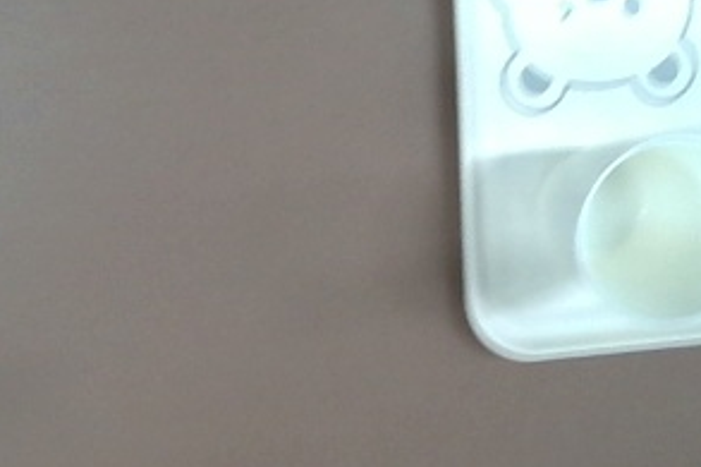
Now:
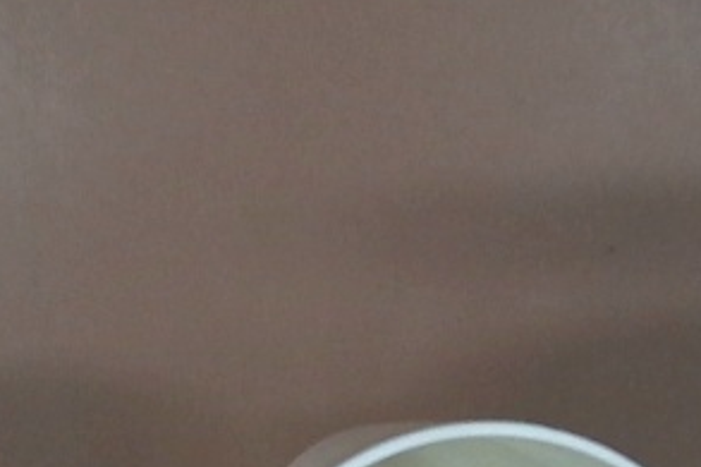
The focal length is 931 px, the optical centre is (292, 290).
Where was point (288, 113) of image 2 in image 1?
[91, 275]
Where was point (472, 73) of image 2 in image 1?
[219, 238]
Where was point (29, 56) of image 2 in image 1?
out of view
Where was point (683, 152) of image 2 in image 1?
[377, 281]
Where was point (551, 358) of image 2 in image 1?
[296, 428]
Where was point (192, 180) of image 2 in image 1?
[29, 325]
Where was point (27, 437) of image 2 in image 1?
out of view
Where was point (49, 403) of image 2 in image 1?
out of view
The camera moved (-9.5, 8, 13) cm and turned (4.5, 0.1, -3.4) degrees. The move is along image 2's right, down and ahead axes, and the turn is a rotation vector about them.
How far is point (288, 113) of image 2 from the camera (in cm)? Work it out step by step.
Match in image 1: (91, 275)
Lens distortion: small
Without the rotation = (91, 275) rotated by (-4.5, -0.1, 3.4) degrees = (88, 336)
Disparity in y = 336 − 113 = 223 px
Pixels from centre = 336 − 290 = 46 px
Depth = (focal length × move down − pixels from centre × move ahead) ÷ disparity = (931 × 8 − 46 × 13) ÷ 223 = (7448 − 598) ÷ 223 = 6850 ÷ 223 = 30.7 cm
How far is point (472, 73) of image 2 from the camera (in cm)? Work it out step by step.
Match in image 1: (219, 238)
Lens distortion: small
Without the rotation = (219, 238) rotated by (-4.5, -0.1, 3.4) degrees = (219, 307)
Disparity in x = 219 − 472 = -253 px
Pixels from centre = 219 − 292 = -73 px
Depth = (focal length × move right − pixels from centre × move ahead) ÷ disparity = (931 × (-9.5) − (-73) × 13) ÷ (-253) = (-8844.5 − (-949)) ÷ (-253) = -7895.5 ÷ (-253) = 31.2 cm
